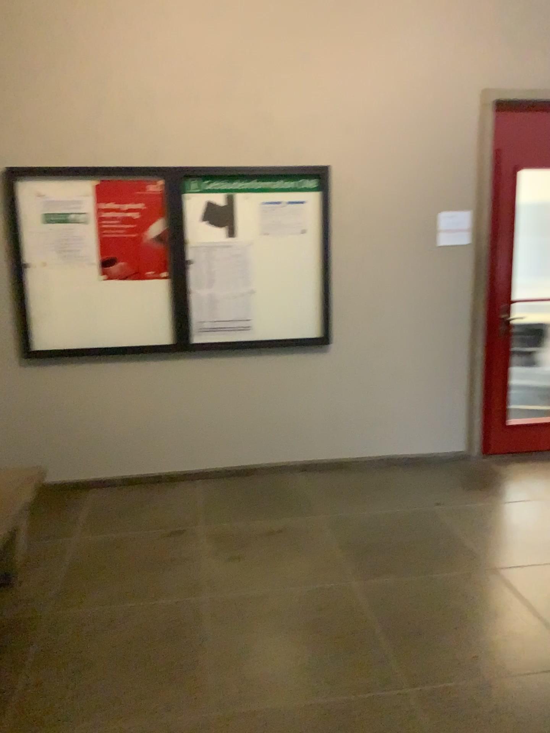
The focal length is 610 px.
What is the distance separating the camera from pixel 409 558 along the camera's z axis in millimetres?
2914

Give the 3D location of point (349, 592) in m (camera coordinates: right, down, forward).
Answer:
(0.33, 1.02, 2.64)

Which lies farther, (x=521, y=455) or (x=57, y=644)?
(x=521, y=455)

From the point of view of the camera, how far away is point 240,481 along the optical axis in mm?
3965

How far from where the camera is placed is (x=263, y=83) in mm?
3670

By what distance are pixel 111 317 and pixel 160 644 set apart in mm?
2083

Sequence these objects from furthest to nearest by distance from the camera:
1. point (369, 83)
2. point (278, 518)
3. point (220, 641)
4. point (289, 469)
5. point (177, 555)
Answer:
point (289, 469), point (369, 83), point (278, 518), point (177, 555), point (220, 641)

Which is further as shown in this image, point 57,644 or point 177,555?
point 177,555

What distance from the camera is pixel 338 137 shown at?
149 inches

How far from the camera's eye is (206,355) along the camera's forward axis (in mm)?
3922

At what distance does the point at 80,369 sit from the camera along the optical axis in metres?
3.84

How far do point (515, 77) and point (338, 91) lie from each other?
3.79 feet

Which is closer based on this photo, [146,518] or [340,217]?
[146,518]

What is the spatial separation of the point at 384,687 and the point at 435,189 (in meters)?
2.97

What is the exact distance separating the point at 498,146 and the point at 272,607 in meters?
3.18

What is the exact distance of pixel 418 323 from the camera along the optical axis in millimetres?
4070

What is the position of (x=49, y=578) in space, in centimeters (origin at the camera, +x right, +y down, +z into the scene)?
(-105, 102, 282)

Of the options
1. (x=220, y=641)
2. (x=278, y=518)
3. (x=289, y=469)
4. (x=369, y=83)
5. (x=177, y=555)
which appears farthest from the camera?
(x=289, y=469)

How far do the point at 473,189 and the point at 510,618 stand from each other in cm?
265

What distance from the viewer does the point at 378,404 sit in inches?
163

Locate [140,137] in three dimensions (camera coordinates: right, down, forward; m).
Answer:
(-0.80, -1.33, 3.64)

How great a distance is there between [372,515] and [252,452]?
1.01 m

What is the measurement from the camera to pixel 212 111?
366 centimetres
